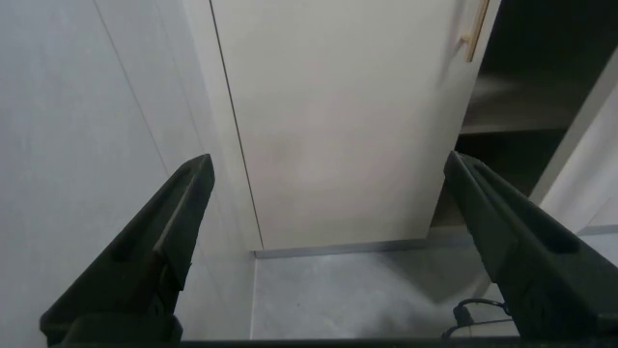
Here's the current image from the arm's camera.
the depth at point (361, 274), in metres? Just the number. 0.81
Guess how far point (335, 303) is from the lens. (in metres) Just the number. 0.76
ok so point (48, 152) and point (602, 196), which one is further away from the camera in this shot point (602, 196)
